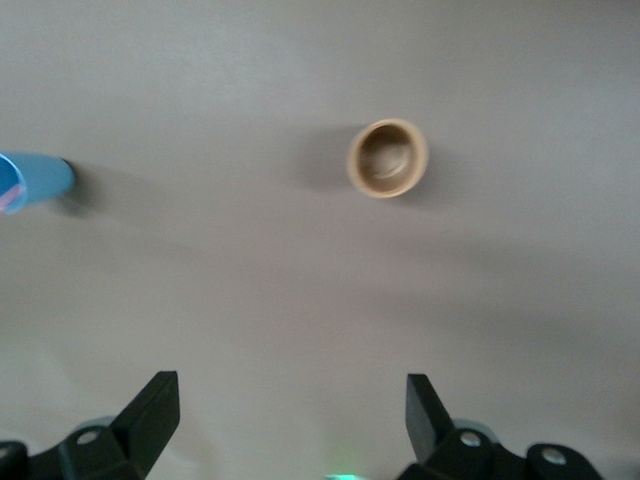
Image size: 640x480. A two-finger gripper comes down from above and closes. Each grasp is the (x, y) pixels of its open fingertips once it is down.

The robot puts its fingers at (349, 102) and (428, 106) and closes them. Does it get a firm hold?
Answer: No

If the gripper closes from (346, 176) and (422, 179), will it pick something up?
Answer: Yes

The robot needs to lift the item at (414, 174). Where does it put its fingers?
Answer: [[346, 160], [426, 155]]

